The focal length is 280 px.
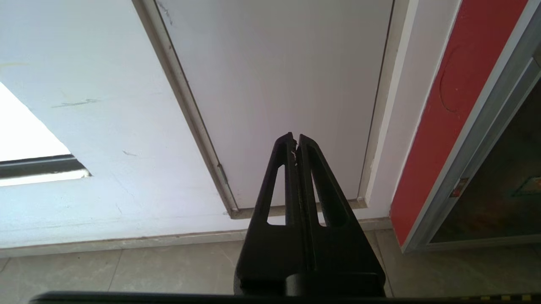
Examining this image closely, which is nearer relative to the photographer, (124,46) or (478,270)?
(124,46)

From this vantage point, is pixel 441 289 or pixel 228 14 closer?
pixel 228 14

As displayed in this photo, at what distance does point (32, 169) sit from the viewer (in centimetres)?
98.4

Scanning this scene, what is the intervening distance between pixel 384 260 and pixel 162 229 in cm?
97.1

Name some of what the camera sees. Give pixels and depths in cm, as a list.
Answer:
- floor (127, 270): 125.9 cm

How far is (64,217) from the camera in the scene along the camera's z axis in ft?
3.780

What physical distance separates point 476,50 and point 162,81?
0.692 meters

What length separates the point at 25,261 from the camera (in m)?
1.355

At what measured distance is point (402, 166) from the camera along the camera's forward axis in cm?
93.9

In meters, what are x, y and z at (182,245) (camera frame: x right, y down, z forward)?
(-0.420, 0.437, 1.305)

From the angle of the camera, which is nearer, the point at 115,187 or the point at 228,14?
the point at 228,14

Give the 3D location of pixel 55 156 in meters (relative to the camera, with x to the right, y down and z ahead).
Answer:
(-0.771, 0.010, 0.975)

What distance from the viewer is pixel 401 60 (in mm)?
672

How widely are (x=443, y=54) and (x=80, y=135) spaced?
1002 mm

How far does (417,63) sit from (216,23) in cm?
48.7

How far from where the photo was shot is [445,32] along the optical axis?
61.5 centimetres

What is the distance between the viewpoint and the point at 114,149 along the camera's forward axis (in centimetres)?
85.9

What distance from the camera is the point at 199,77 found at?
0.721m
